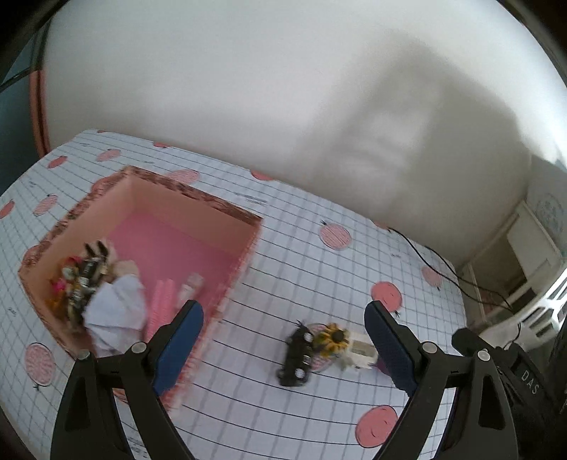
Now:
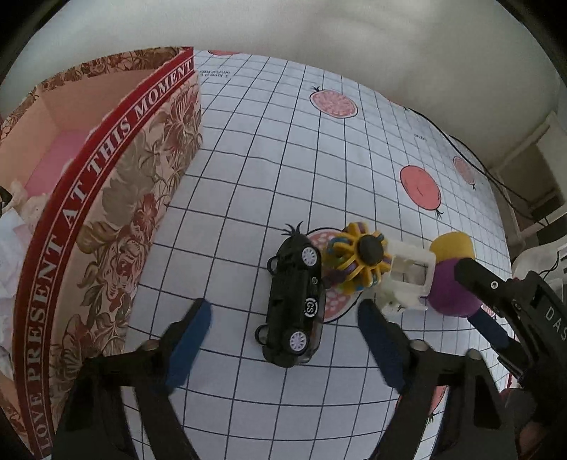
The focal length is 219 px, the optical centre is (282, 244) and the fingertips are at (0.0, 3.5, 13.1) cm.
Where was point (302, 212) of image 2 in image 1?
[306, 314]
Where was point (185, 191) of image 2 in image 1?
[242, 293]
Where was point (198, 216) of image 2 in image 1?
[249, 309]
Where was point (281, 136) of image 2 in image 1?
[298, 265]
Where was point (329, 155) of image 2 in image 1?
[326, 279]
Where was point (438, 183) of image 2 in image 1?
[402, 291]
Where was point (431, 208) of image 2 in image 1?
[391, 310]
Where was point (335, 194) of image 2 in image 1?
[325, 305]
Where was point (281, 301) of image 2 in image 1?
[293, 357]
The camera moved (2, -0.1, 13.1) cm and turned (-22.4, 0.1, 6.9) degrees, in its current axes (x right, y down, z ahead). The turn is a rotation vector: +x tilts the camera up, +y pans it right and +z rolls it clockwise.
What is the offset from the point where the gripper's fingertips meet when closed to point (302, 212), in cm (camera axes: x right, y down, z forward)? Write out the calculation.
Match in image 1: (306, 314)
Lens distortion: too large to triangulate
Depth by eye ≈ 15.4 cm
Right of the camera = (x − centre x) × depth / focal length = (302 − 282) × 15.4 / 219 = 1.4 cm
Down from the camera = (y − centre y) × depth / focal length = (212 − 244) × 15.4 / 219 = -2.3 cm
From the fingertips = (right, down, depth) − fingertips = (1.4, -2.3, 15.4) − (0.0, 3.5, 13.1) = (1.4, -5.8, 2.3) cm
Between the fingers? no
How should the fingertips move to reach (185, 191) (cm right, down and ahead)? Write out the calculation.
Match in image 1: (242, 293)
Lens distortion: too large to triangulate
Depth by eye ≈ 14.2 cm
Right of the camera ≈ -6.9 cm
Down from the camera ≈ -3.8 cm
From the fingertips = (right, down, depth) − fingertips = (-6.9, -3.8, 14.2) − (0.0, 3.5, 13.1) = (-6.9, -7.3, 1.1) cm
Between the fingers? no
